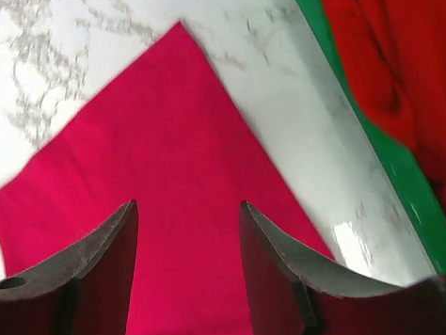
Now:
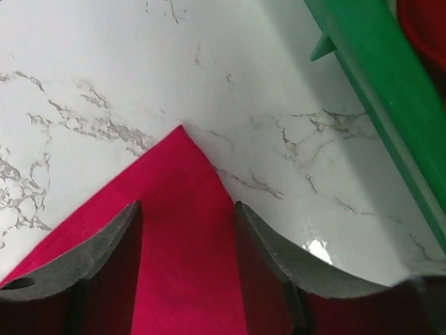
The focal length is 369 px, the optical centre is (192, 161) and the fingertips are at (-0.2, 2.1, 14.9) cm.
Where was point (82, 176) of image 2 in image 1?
[110, 61]
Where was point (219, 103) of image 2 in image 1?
[204, 5]
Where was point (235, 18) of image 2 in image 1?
out of view
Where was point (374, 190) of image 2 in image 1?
[310, 61]
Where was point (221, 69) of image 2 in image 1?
out of view
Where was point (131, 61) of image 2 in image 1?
out of view
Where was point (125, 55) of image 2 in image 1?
out of view
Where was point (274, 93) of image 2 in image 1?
out of view
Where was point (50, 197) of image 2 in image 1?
[88, 77]
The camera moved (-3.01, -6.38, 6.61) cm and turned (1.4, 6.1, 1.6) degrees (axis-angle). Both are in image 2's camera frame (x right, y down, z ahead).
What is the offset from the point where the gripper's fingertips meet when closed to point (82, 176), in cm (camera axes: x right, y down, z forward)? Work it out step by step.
Match in image 1: (110, 61)
Lens distortion: small
With the camera's turn undone = (110, 61) rotated by (-1.4, -6.1, -1.6) degrees = (66, 71)
Parallax in y = 71 - 176 = -105 px
Pixels from centre = 71 - 161 = -90 px
Depth = (focal length × move down - pixels from centre × move ahead) / parallax = (369 × (-6.38) - (-90) × 6.61) / (-105) = (-2354.22 - (-594.9)) / (-105) = -1759.32 / (-105) = 16.8 cm
Right of the camera = (x - centre x) × depth / focal length = (82 - 192) × 16.8 / 369 = -5.0 cm
Down from the camera = (y - centre y) × depth / focal length = (176 - 161) × 16.8 / 369 = 0.7 cm
Offset = (right, down, depth) - fingertips = (-5.0, 0.7, 16.8) - (-0.2, 2.1, 14.9) = (-4.8, -1.4, 1.9) cm
Between the fingers? no
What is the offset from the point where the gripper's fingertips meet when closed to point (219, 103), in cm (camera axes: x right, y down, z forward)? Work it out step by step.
Match in image 1: (204, 5)
Lens distortion: small
With the camera's turn undone = (204, 5) rotated by (-1.4, -6.1, -1.6) degrees = (161, 15)
Parallax in y = 15 - 103 = -88 px
Pixels from centre = 15 - 161 = -146 px
Depth = (focal length × move down - pixels from centre × move ahead) / parallax = (369 × (-6.38) - (-146) × 6.61) / (-88) = (-2354.22 - (-965.06)) / (-88) = -1389.16 / (-88) = 15.8 cm
Right of the camera = (x - centre x) × depth / focal length = (219 - 192) × 15.8 / 369 = 1.2 cm
Down from the camera = (y - centre y) × depth / focal length = (103 - 161) × 15.8 / 369 = -2.5 cm
Offset = (right, down, depth) - fingertips = (1.2, -2.5, 15.8) - (-0.2, 2.1, 14.9) = (1.4, -4.6, 0.9) cm
Between the fingers? no
